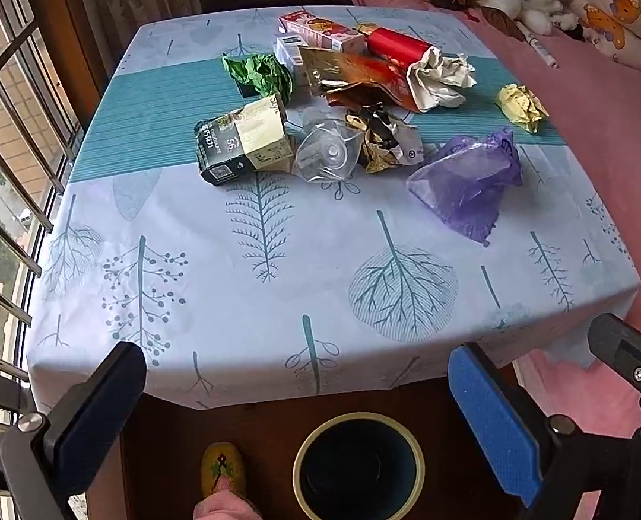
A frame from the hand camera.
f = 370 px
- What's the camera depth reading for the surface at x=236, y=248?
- ~31.4 centimetres
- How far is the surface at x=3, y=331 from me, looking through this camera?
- ~52.4 centimetres
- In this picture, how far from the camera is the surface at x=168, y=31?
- ~53.1 centimetres
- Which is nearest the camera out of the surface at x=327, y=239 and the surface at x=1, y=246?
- the surface at x=327, y=239
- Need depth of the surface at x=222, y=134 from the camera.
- ~32.0 centimetres
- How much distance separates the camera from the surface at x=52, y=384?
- ~25.9 centimetres
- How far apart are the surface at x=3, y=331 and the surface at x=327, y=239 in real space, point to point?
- ~69.8 centimetres
